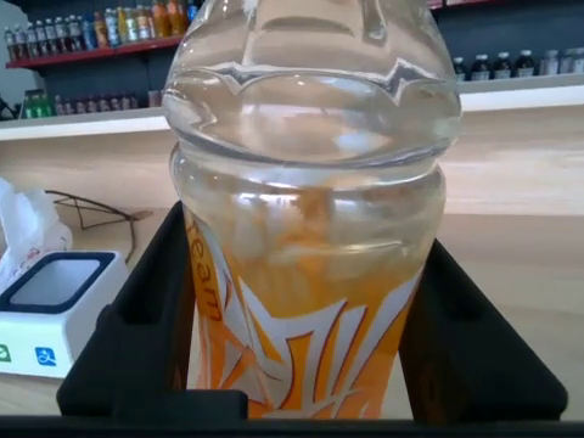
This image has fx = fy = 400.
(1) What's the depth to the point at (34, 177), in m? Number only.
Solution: 0.780
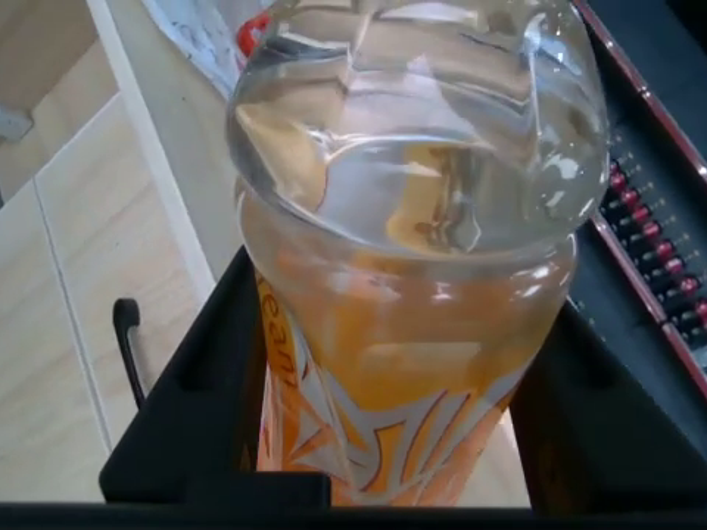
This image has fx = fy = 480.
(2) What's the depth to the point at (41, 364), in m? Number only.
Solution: 0.451
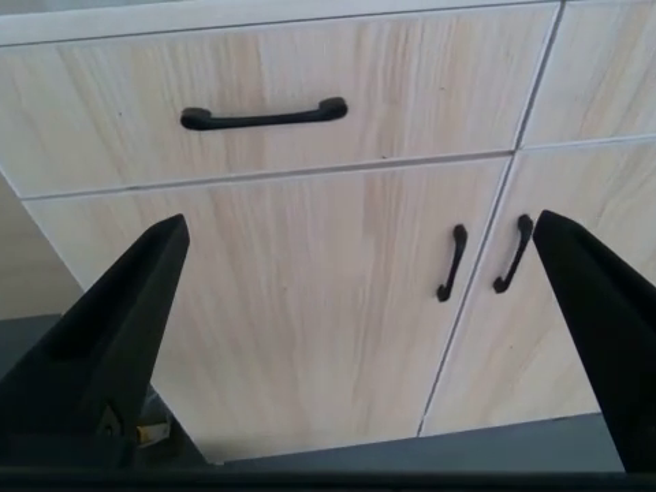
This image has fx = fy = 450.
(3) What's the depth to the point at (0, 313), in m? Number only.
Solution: 1.251
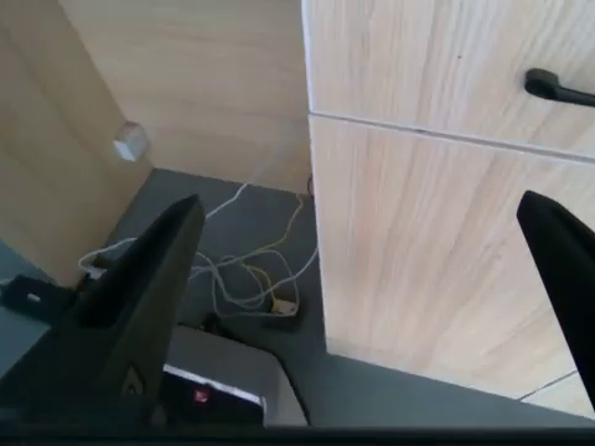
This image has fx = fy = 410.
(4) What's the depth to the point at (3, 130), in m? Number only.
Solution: 0.926
